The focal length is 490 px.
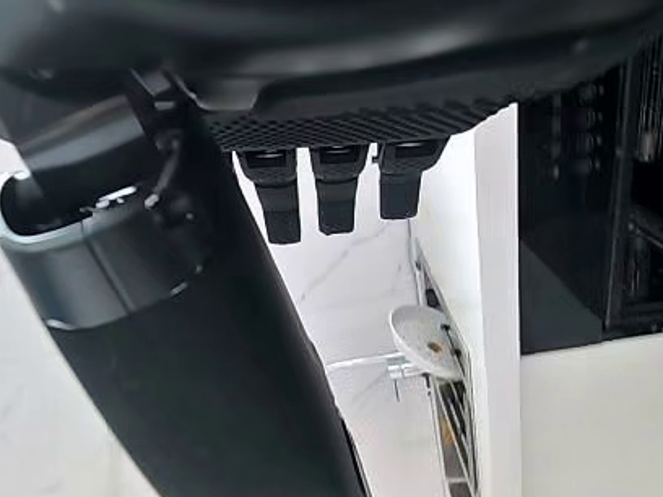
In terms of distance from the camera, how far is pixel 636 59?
0.469 meters

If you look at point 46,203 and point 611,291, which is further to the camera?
point 611,291

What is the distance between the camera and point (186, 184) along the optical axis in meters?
0.066

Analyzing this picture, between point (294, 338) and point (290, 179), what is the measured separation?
67 mm

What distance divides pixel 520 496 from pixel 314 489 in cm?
65.5

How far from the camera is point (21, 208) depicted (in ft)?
0.207

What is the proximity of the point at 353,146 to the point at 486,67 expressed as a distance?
0.236ft

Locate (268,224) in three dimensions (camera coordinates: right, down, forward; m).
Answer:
(-0.020, -0.008, 0.158)

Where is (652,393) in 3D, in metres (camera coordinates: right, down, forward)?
(0.377, 0.175, 0.621)

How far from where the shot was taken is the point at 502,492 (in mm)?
625

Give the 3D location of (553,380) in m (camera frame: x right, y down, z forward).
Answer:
(0.259, 0.158, 0.606)

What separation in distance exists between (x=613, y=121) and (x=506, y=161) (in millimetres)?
113

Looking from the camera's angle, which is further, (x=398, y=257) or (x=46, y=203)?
(x=398, y=257)

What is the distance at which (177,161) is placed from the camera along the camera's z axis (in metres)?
0.064

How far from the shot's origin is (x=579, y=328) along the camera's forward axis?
58.0 centimetres

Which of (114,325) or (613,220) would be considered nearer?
(114,325)

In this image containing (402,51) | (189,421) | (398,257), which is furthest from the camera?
(398,257)

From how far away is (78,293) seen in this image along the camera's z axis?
64 millimetres

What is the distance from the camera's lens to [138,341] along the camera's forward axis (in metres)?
0.068

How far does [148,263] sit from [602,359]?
0.643 metres

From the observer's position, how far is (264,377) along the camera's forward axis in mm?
76

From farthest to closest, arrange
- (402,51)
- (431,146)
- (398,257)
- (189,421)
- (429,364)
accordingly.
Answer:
1. (398,257)
2. (429,364)
3. (431,146)
4. (189,421)
5. (402,51)
